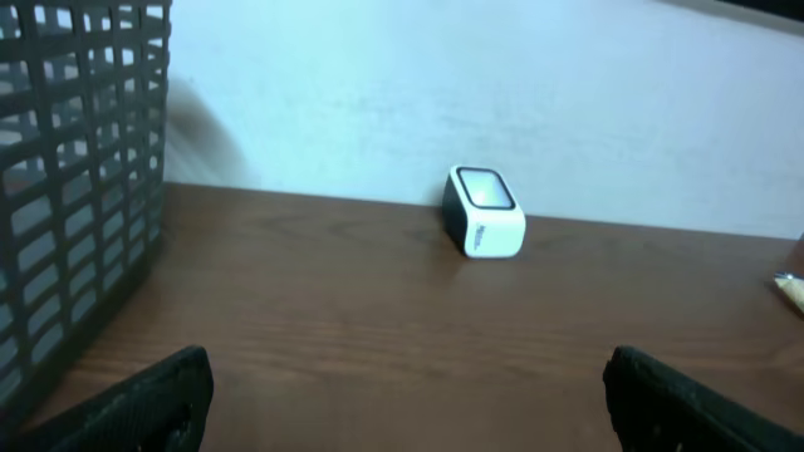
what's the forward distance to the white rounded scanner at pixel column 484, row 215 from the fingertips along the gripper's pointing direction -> It's 0.402 m.
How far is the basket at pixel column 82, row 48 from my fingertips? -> I estimate 0.265 m.
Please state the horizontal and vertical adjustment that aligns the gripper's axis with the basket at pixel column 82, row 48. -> It's 0.184 m left and 0.062 m up in the gripper's frame.
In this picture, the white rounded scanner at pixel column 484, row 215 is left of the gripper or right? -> The white rounded scanner at pixel column 484, row 215? right.
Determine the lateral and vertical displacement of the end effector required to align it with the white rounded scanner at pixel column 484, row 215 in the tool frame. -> Go 0.100 m right and 0.143 m down.
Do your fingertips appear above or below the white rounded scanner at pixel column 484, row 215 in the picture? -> In the picture, the fingertips are below the white rounded scanner at pixel column 484, row 215.
